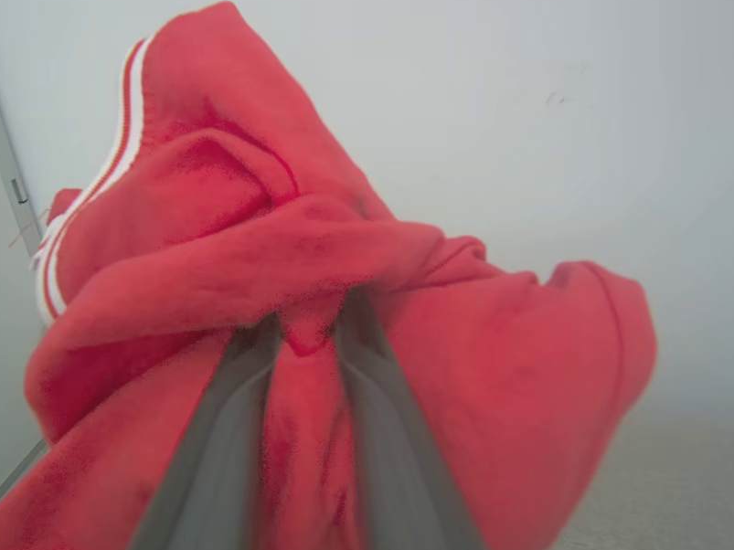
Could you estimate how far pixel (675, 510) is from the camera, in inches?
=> approx. 13.5 inches
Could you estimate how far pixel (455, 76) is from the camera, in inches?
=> approx. 17.9 inches
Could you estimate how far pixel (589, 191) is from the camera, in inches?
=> approx. 19.4 inches
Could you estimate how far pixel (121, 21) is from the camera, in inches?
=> approx. 18.4 inches
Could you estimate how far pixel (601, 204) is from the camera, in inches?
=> approx. 19.6 inches
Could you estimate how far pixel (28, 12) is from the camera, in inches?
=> approx. 18.7 inches
